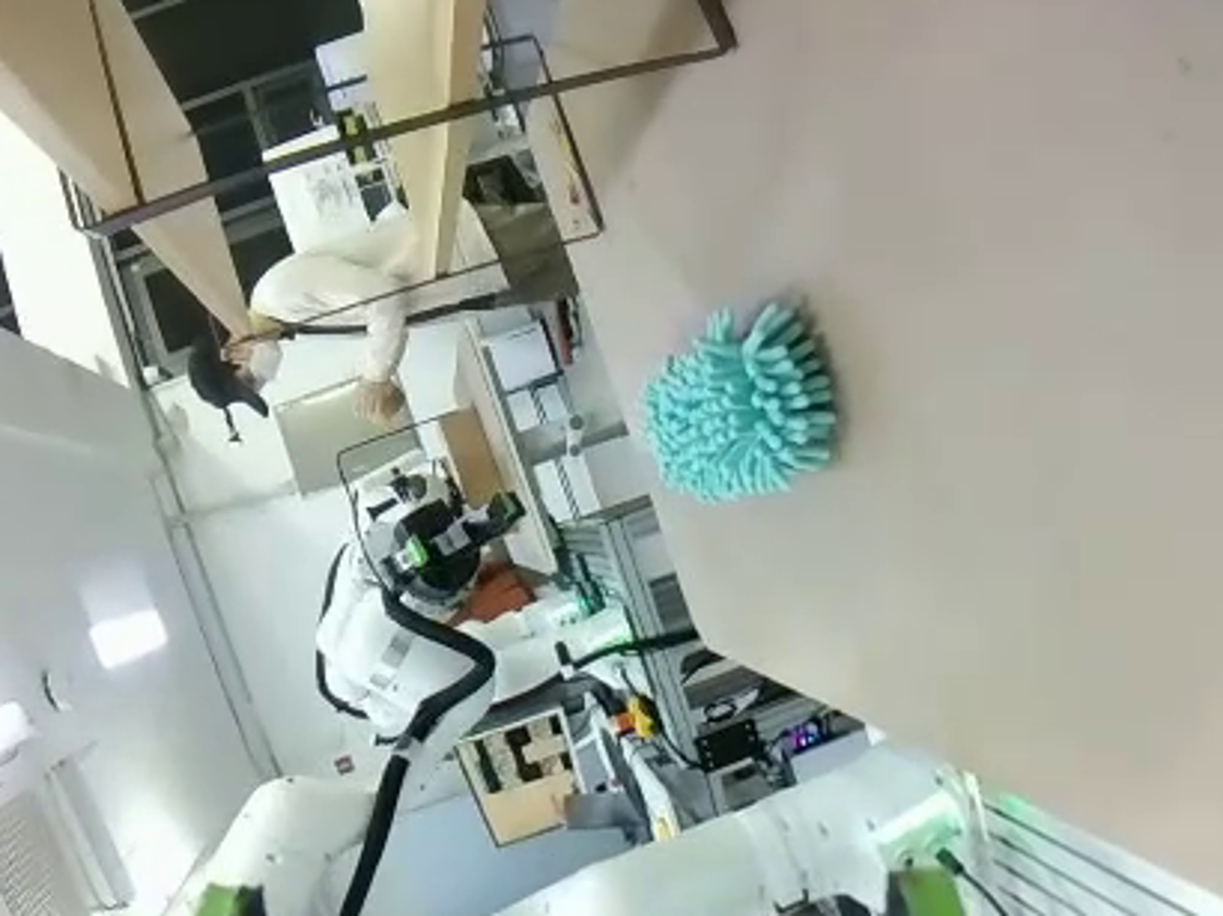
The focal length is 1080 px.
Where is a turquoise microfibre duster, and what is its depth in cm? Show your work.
Location: (738, 407)
Opposite edges: (723, 311), (755, 493)
Apparent size = sqrt((755 - 723)**2 + (493 - 311)**2) = 185 px
Real size ~ 11.7 cm
Distance = focal length * real size / apparent size = 1080 * 11.7 / 185 = 68.3 cm
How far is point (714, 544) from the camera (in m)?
0.96
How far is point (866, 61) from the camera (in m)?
0.41
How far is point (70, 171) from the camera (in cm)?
41.6
